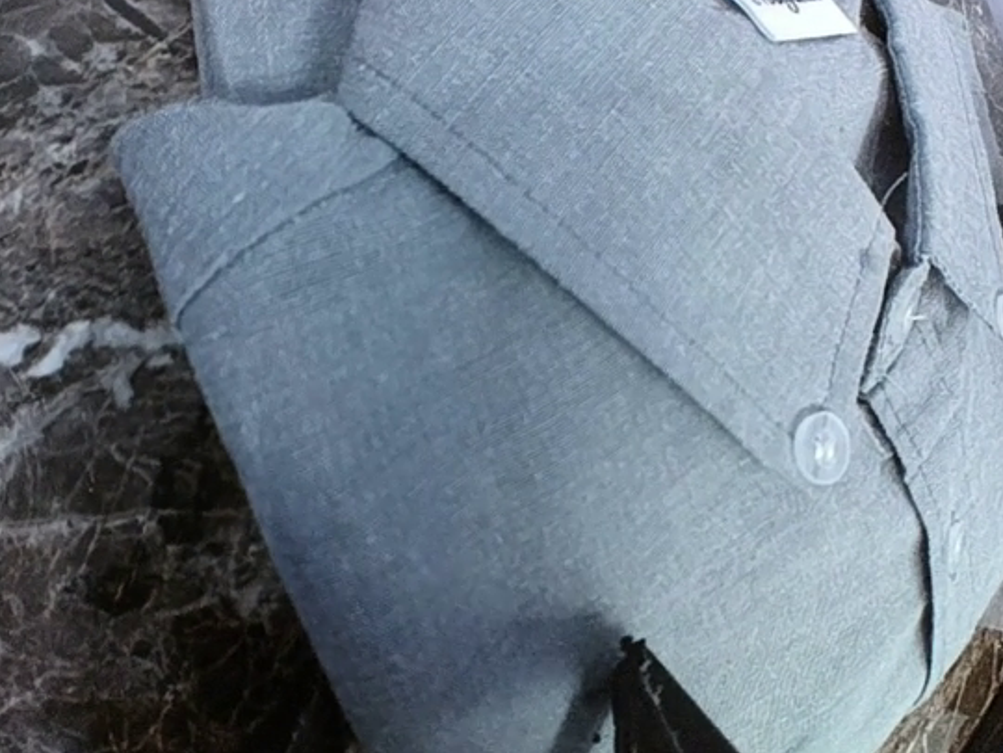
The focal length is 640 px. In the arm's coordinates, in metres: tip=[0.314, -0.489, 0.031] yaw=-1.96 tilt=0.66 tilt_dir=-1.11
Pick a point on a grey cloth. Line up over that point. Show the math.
Grey cloth: at (517, 298)
Spot straight below the gripper: (482, 680)
Gap right in the picture ≈ -0.003 m
Gap up in the picture ≈ 0.058 m
Picture right, in the arm's axes = (cos(yaw), sin(yaw)) = (cos(-1.96), sin(-1.96)) = (-0.379, -0.925)
Picture up, in the arm's axes = (-sin(yaw), cos(yaw)) = (0.925, -0.379)
Move = gap right × picture right + gap up × picture up = -0.003 × (-0.379, -0.925) + 0.058 × (0.925, -0.379) = (0.055, -0.019) m
Goal = tip + move = (0.314, -0.489) + (0.055, -0.019) = (0.369, -0.508) m
Distance to move = √(0.055² + (-0.019)²) = 0.058 m
Lined up before moving (within 0.02 m)? 0.058 ≥ 0.02, so no
